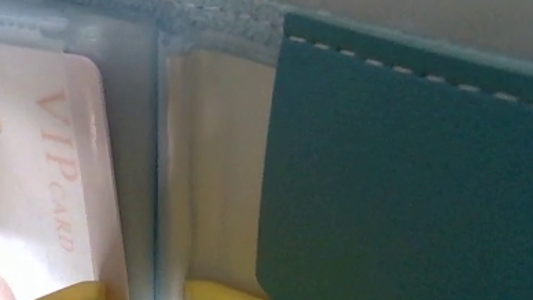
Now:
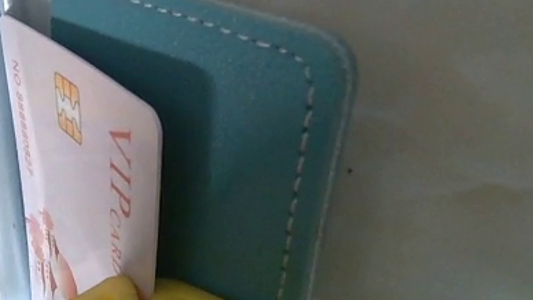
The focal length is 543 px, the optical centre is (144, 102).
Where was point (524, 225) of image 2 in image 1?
out of view
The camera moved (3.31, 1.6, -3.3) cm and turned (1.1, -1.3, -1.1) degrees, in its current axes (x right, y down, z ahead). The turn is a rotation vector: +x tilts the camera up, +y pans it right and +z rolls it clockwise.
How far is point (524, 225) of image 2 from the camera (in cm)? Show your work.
Match in image 1: out of view, so can't triangulate
Depth ≈ 7.0 cm
